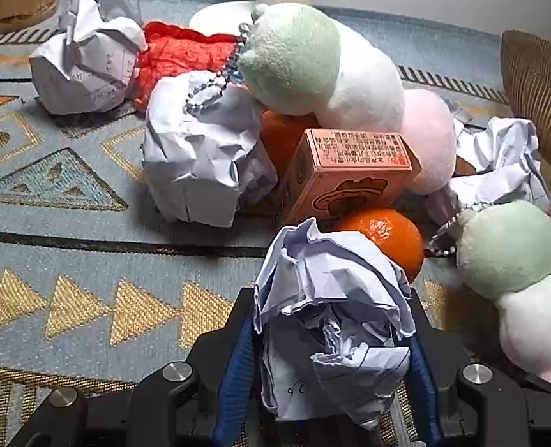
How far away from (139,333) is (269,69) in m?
0.104

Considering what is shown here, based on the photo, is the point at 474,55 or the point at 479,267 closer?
the point at 479,267

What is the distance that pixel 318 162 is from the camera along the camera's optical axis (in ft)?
0.416

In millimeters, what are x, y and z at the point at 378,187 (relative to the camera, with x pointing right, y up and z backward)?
(38, 13, -141)

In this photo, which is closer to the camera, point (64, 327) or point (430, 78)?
point (64, 327)

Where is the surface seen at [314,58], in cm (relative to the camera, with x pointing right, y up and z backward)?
(1.3, 6.0, -13.4)

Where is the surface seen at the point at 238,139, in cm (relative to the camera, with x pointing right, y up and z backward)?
(-1.4, 3.0, -14.0)

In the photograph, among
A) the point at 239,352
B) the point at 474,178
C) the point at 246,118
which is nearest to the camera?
the point at 239,352

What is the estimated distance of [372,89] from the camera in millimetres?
148

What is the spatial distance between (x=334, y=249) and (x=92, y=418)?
0.075m

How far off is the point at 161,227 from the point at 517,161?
0.180 m

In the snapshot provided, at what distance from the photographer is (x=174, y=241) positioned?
0.529 feet

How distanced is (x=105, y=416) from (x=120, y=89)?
0.172m

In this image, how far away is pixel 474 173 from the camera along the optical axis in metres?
0.179

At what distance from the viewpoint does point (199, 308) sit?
0.144 metres

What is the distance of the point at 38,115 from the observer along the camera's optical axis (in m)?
0.196

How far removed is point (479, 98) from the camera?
328 mm

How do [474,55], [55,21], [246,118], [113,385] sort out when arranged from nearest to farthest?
[113,385] < [246,118] < [55,21] < [474,55]

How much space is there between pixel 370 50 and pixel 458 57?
29.3cm

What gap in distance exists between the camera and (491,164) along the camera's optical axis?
0.177 meters

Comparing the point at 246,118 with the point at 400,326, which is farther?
the point at 246,118

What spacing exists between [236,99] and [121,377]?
4.34 inches

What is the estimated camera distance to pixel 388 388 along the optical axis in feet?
0.296
